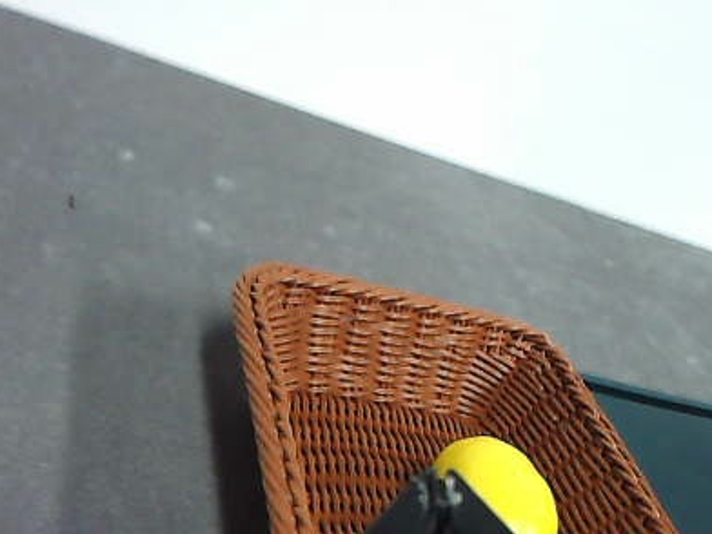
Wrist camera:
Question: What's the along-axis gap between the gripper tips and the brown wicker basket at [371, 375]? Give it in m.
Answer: The gripper's remaining advance to be level with the brown wicker basket at [371, 375] is 0.288 m.

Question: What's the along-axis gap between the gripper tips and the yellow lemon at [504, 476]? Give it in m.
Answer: The gripper's remaining advance to be level with the yellow lemon at [504, 476] is 0.189 m.

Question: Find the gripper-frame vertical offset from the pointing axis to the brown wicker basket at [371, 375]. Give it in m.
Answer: The gripper's vertical error to the brown wicker basket at [371, 375], expressed in its own frame, is 0.104 m down.

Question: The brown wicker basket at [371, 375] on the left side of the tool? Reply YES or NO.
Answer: YES.

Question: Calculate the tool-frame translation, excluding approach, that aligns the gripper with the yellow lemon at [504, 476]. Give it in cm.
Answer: The in-plane displacement from the gripper axis to the yellow lemon at [504, 476] amounts to 2.8 cm right and 10.7 cm down.

